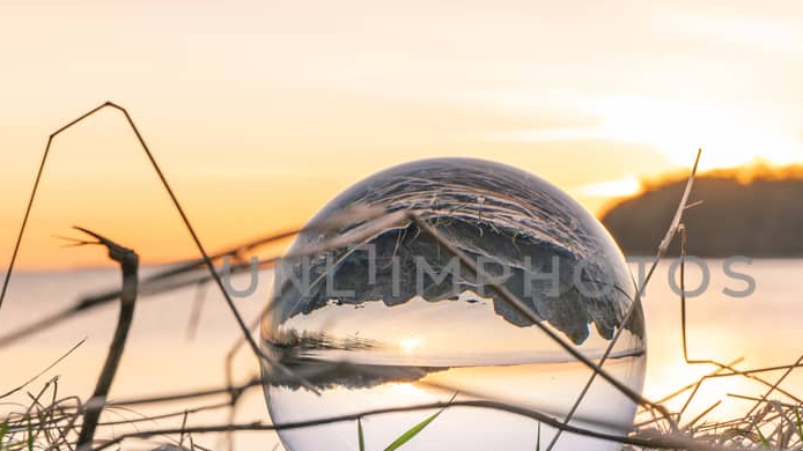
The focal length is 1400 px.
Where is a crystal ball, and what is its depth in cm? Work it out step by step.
Position in the image: (454, 335)
Endpoints: (262, 332), (642, 342)
Span in pixels = sqrt((642 - 262)**2 + (342 - 332)**2) = 380 px
Physical span ~ 9.0 cm
Distance from the camera = focal length * physical span / span in pixels = 1400 * 9.0 / 380 = 33.2 cm
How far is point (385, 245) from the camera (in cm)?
33.3
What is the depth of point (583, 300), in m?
0.336
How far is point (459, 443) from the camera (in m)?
0.330
